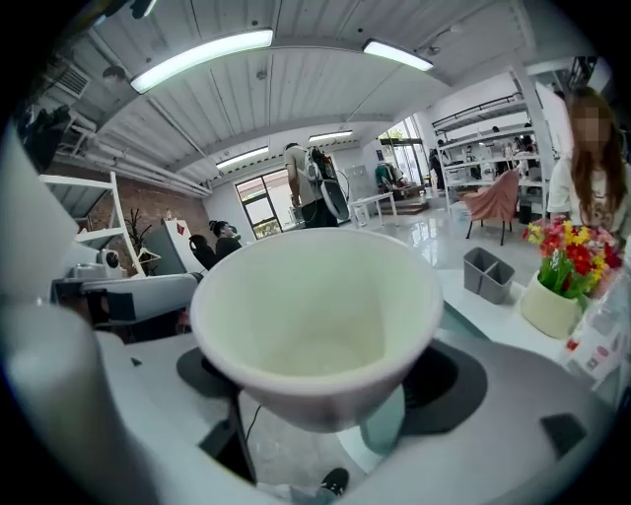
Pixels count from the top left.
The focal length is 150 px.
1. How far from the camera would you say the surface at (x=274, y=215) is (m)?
around 4.554 m
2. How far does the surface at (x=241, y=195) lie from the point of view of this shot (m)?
around 4.150 m
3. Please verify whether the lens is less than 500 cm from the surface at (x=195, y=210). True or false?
true
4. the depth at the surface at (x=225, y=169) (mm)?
around 3444 mm
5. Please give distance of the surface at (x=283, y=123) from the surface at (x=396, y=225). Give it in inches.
around 126.6 in
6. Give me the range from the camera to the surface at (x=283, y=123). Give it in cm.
around 246.7 cm
